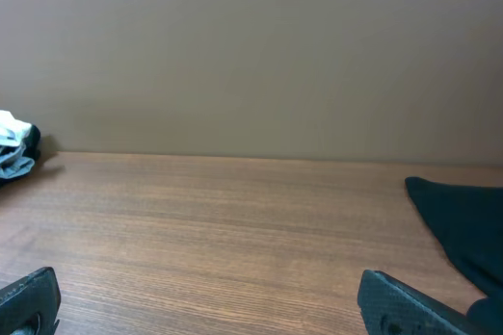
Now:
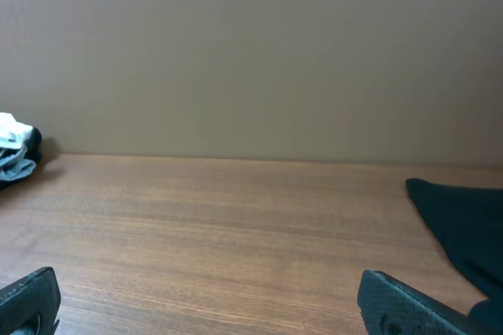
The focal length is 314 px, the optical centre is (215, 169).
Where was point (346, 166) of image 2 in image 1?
[345, 164]
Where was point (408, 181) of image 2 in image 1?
[407, 180]
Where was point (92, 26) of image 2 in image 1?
[90, 23]
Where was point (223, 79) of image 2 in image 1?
[222, 77]
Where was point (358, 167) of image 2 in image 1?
[358, 166]
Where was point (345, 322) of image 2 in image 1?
[344, 321]
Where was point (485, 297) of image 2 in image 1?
[483, 296]
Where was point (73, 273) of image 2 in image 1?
[72, 271]
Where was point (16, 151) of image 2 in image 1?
[15, 149]
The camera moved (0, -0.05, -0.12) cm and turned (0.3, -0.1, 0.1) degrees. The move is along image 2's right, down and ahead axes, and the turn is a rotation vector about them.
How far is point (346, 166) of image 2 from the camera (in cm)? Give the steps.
In image 1: (345, 164)
Lens distortion: small
Without the rotation = (345, 164) rotated by (-0.3, 0.1, -0.1) degrees = (346, 165)
Parallax in y = 165 - 166 = -1 px, too small to triangulate
Estimated depth ~ 58.0 cm
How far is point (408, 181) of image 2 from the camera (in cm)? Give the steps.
In image 1: (407, 180)
Lens distortion: small
Without the rotation = (407, 180) rotated by (-0.3, 0.1, -0.1) degrees = (408, 181)
Parallax in x = 408 - 408 = 0 px, too small to triangulate
Estimated depth ~ 49.8 cm
